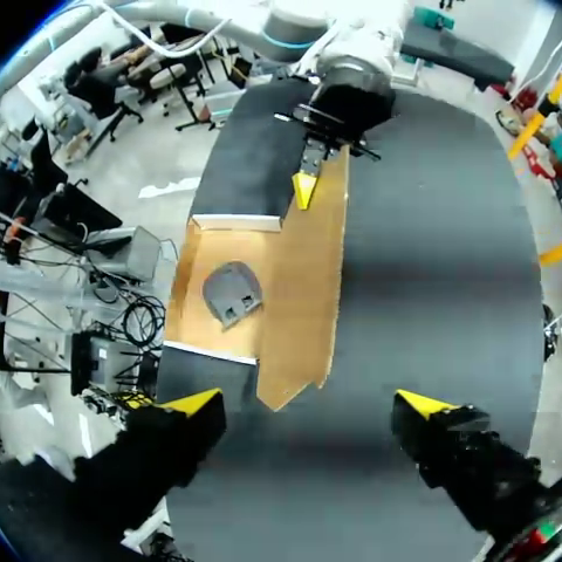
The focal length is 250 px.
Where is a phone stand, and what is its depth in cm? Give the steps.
Pixel: (233, 290)
Edge pixels: (208, 308), (256, 276)
Apparent size = sqrt((256 - 208)^2 + (308 - 276)^2) = 58 px
Actual size: about 8.4 cm
Depth = focal length * actual size / apparent size = 250 * 8.4 / 58 = 36.2 cm
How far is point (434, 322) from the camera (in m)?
0.331
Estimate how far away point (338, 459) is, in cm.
30.2
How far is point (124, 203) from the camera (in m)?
1.325
